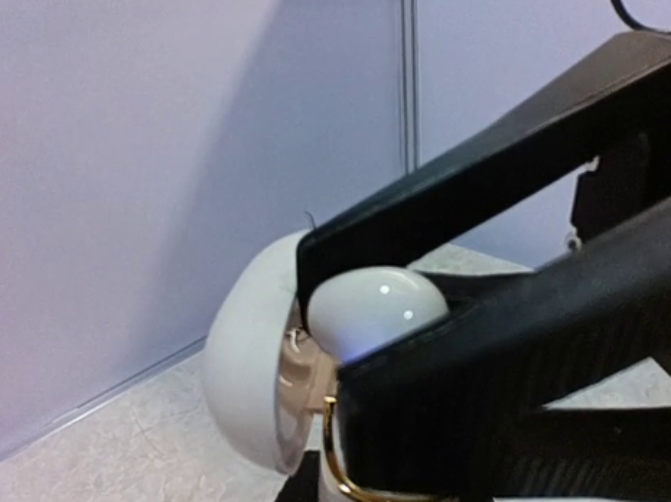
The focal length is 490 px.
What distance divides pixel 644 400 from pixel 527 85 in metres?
0.569

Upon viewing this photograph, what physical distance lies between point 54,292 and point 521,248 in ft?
2.705

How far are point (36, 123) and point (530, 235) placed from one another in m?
0.850

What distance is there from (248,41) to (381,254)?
0.704m

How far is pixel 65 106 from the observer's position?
20.44 inches

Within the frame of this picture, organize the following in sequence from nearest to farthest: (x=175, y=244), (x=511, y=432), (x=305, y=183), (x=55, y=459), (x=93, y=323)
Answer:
(x=511, y=432), (x=55, y=459), (x=93, y=323), (x=175, y=244), (x=305, y=183)

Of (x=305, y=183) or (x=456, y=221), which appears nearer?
(x=456, y=221)

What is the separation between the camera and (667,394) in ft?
1.739

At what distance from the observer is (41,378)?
575 millimetres

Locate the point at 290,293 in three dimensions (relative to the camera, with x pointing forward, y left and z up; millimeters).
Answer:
(69, 6, -6)

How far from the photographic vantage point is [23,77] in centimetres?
46.9

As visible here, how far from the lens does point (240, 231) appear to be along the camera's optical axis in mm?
772

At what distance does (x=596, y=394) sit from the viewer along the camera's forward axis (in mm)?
559

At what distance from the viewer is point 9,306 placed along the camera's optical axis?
526 mm

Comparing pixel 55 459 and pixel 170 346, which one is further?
pixel 170 346

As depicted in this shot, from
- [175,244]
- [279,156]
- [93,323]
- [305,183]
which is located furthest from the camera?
[305,183]

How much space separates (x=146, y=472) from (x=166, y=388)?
152 mm

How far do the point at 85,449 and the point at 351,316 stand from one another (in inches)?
24.95

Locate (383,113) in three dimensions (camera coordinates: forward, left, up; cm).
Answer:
(95.0, -9.3, 27.4)

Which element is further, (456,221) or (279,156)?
(279,156)

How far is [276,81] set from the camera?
2.430ft

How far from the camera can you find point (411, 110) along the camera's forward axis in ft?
3.257

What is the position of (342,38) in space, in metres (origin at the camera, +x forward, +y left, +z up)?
(0.815, -0.008, 0.375)
